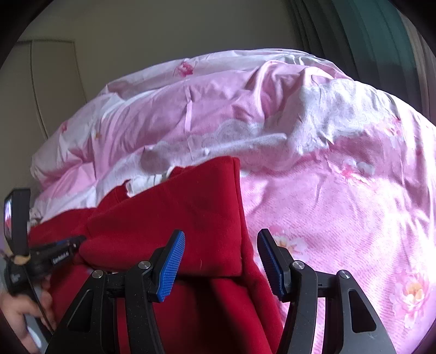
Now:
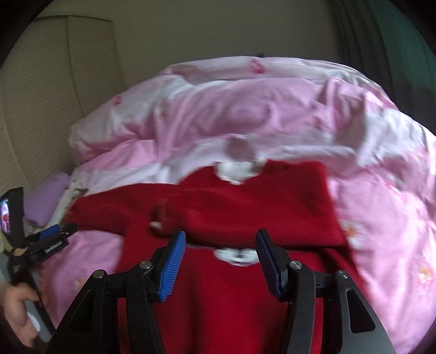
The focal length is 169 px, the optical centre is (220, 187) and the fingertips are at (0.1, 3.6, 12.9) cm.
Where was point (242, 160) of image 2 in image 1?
[157, 173]
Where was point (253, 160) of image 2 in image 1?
[165, 171]
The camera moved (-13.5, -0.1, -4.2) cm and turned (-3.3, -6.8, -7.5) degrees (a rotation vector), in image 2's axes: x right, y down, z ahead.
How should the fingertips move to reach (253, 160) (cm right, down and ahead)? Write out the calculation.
Same point in image 1: (165, 171)
Lens distortion: small
Without the rotation = (165, 171) rotated by (3.3, 6.8, 7.5) degrees = (189, 156)
Disparity in x = 189 - 253 = -64 px
Pixels from centre = 189 - 220 = -31 px
Depth = (focal length × move right - pixels from centre × move ahead) / disparity = (169 × (-13.5) - (-31) × (-4.2)) / (-64) = (-2281.5 - 130.2) / (-64) = -2411.7 / (-64) = 37.7 cm
Right of the camera ≈ 7.6 cm
Down from the camera ≈ -6.1 cm
From the fingertips = (right, down, depth) - fingertips = (7.6, -6.1, 37.7) - (0.1, 3.6, 12.9) = (7.5, -9.7, 24.8) cm
Between the fingers? no
